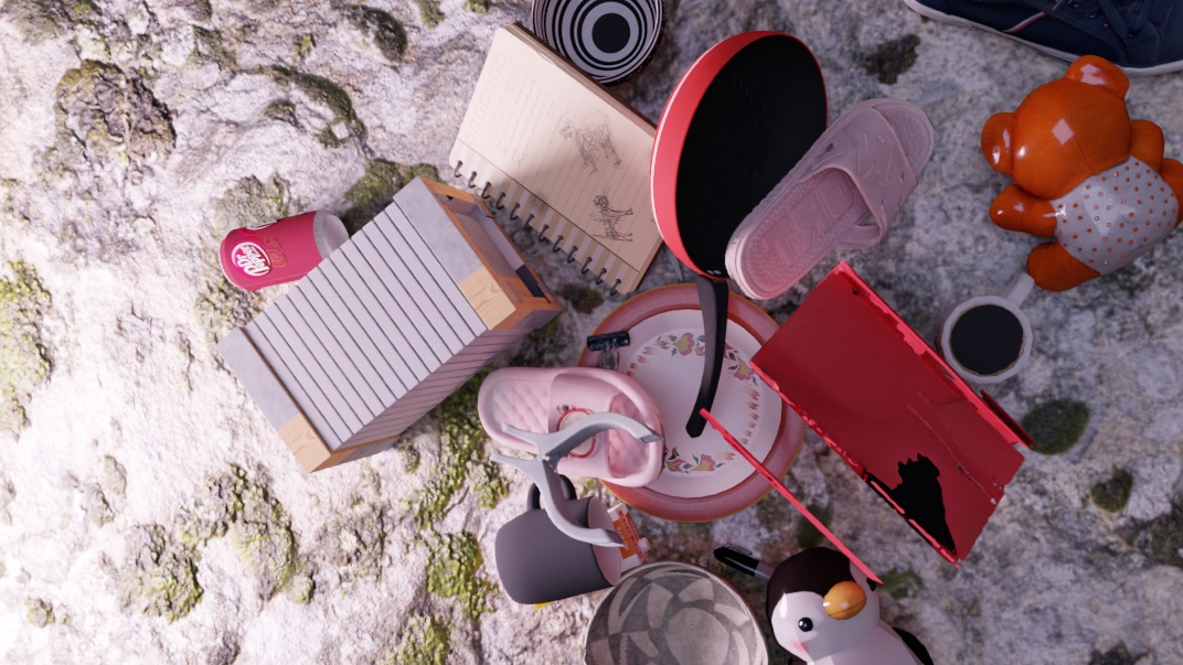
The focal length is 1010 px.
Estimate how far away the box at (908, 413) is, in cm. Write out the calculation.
Edges: (792, 312), (999, 504)
Actual span ~ 22.3 cm
Span in the image = sqrt((999 - 792)**2 + (504 - 312)**2) = 282 px
Depth = focal length * actual span / span in the image = 1010 * 22.3 / 282 = 79.9 cm
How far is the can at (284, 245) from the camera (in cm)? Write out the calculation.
Edges: (221, 266), (348, 234)
Actual span ~ 13.0 cm
Span in the image = sqrt((348 - 221)**2 + (266 - 234)**2) = 131 px
Depth = focal length * actual span / span in the image = 1010 * 13.0 / 131 = 100.2 cm
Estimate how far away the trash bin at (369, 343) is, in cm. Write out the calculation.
Edges: (266, 419), (504, 231)
Actual span ~ 28.6 cm
Span in the image = sqrt((504 - 266)**2 + (419 - 231)**2) = 303 px
Depth = focal length * actual span / span in the image = 1010 * 28.6 / 303 = 95.3 cm
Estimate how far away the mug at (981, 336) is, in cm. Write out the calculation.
Edges: (1027, 273), (967, 380)
Actual span ~ 10.8 cm
Span in the image = sqrt((1027 - 967)**2 + (380 - 273)**2) = 123 px
Depth = focal length * actual span / span in the image = 1010 * 10.8 / 123 = 88.7 cm
